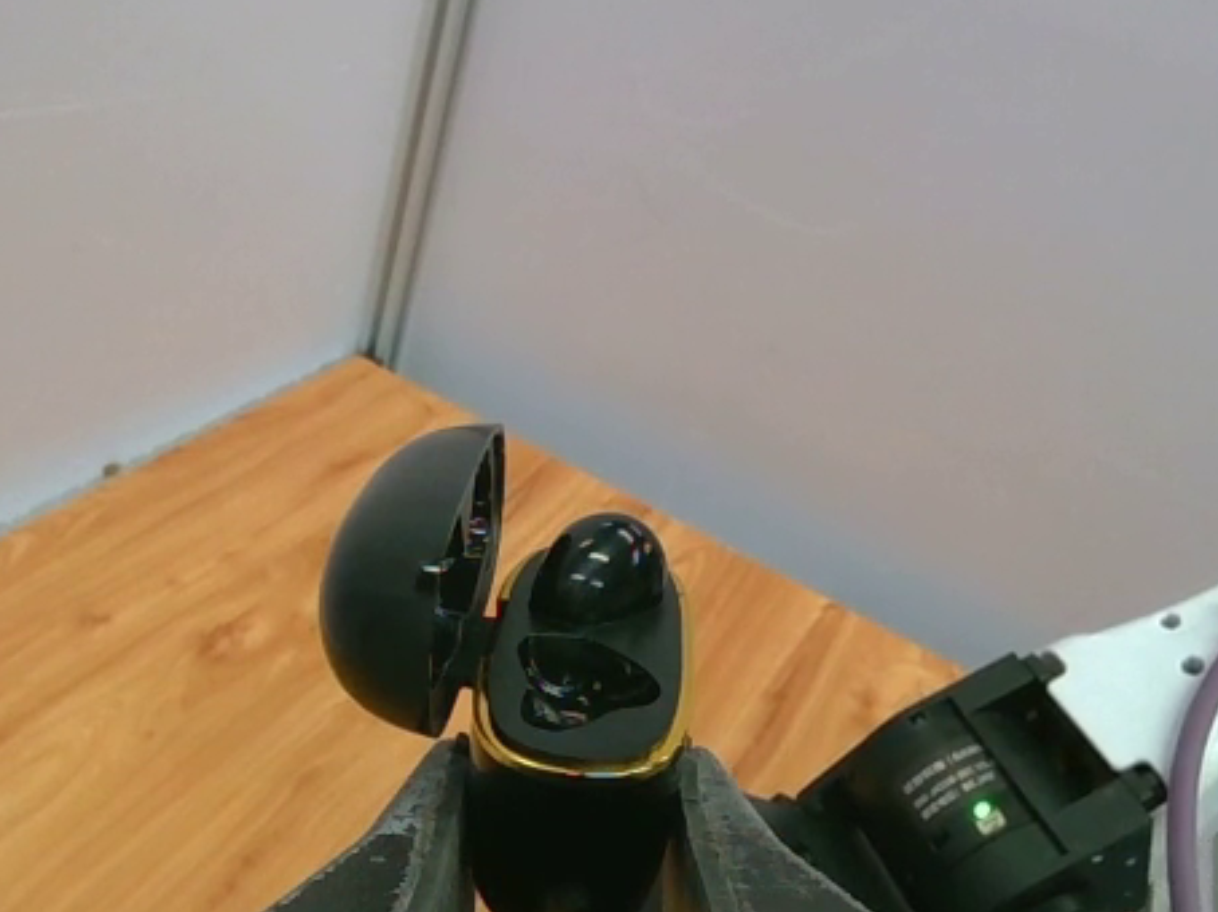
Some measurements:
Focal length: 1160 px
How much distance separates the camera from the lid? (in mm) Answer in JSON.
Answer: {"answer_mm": 112}
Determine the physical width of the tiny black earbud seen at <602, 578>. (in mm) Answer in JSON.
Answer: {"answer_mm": 14}
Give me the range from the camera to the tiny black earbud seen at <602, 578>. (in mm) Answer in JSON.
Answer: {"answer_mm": 116}
